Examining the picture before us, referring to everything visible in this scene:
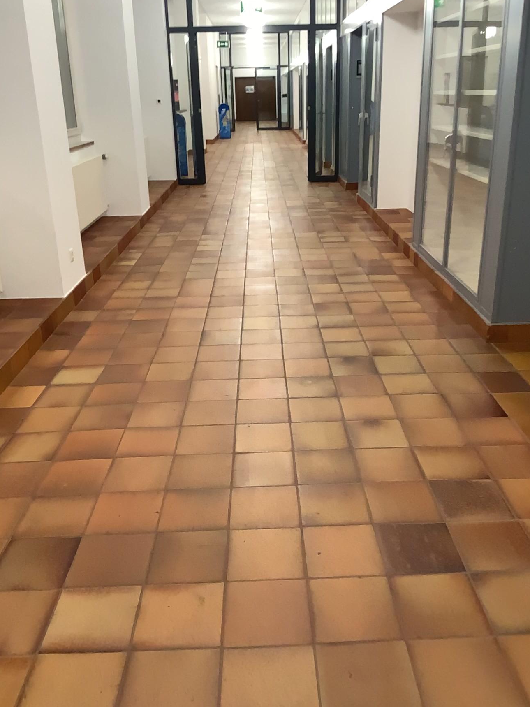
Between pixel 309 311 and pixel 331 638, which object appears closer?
pixel 331 638

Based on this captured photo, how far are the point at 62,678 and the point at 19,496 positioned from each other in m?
0.92

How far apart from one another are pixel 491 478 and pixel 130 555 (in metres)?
1.36

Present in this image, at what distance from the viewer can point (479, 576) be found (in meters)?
2.01

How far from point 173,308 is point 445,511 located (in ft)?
8.81

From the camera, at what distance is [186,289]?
490cm

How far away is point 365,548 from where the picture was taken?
215cm

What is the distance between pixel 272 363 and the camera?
3.61m

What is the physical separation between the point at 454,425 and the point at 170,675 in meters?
1.67

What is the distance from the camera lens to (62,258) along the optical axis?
177 inches

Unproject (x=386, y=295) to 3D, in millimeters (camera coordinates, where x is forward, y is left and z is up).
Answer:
(4637, -863, 409)

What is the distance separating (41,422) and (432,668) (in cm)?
204

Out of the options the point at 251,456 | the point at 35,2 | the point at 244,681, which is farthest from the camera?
the point at 35,2

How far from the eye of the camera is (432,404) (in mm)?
3097

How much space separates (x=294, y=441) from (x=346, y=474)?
0.34 metres

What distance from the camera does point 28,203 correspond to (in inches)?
168

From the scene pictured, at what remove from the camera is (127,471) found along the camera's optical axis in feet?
8.65

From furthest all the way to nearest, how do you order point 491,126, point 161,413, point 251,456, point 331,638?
point 491,126 > point 161,413 > point 251,456 > point 331,638

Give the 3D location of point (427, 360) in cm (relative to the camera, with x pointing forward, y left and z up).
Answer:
(357, -88, -4)

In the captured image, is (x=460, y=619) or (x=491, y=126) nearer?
(x=460, y=619)

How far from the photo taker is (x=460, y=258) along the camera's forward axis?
440 centimetres

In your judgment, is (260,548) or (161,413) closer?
(260,548)

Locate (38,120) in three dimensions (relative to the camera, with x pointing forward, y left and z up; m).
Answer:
(4.12, 1.43, 1.47)
